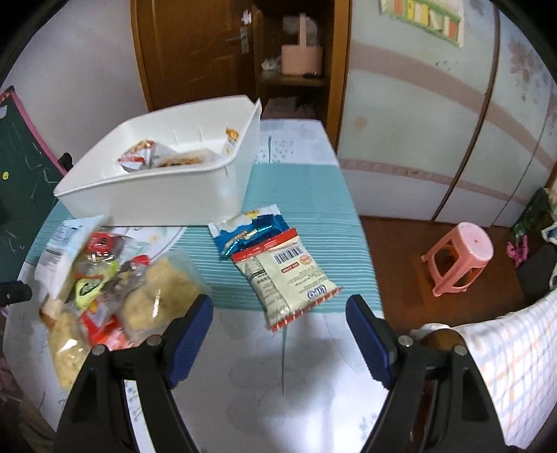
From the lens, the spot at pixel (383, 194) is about 1020 mm away.
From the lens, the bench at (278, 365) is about 148 mm away.
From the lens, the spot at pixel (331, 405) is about 124 mm away.
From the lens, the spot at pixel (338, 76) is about 573 mm away.
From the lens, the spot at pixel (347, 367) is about 144 mm away.
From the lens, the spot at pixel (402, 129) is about 719 mm away.
